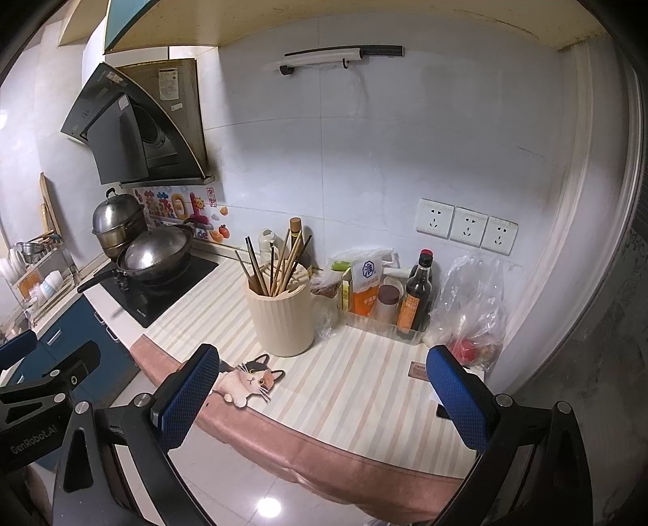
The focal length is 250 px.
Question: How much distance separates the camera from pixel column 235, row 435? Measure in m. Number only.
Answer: 0.45

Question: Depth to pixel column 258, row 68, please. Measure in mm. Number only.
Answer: 505

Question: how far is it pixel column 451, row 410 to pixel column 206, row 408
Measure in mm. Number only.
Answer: 585

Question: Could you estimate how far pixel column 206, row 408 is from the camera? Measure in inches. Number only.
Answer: 19

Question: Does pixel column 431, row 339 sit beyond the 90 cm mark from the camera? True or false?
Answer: False

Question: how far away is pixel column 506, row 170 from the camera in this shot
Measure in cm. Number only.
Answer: 42

